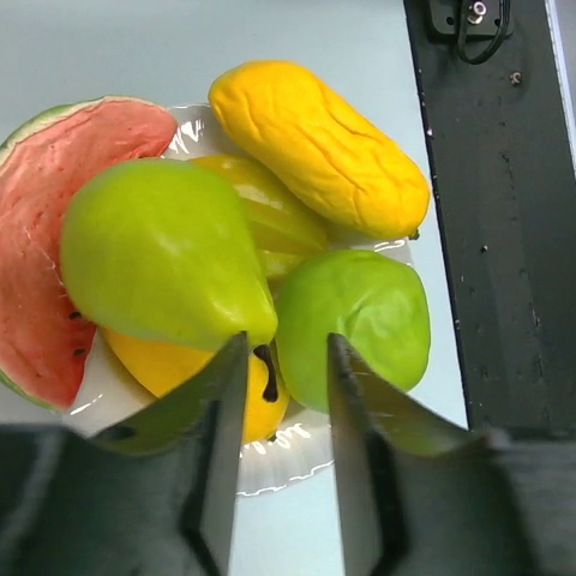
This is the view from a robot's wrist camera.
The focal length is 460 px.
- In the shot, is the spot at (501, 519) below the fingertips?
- Yes.
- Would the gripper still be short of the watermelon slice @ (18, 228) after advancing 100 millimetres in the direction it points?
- no
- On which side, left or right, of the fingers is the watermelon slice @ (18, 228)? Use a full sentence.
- Measured against the claw, the watermelon slice @ (18, 228) lies left.
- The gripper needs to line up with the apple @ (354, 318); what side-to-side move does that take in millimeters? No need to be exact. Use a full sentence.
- Centering the tool tip on the apple @ (354, 318) calls for a sideways translation of 27 millimetres right.
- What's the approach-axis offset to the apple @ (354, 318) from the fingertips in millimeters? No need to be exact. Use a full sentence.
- In the pointing direction, the distance still to close between the jaws and the apple @ (354, 318) is 26 millimetres.
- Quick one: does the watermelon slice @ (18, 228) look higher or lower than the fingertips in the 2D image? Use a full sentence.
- In the 2D image, the watermelon slice @ (18, 228) appears higher than the fingertips.
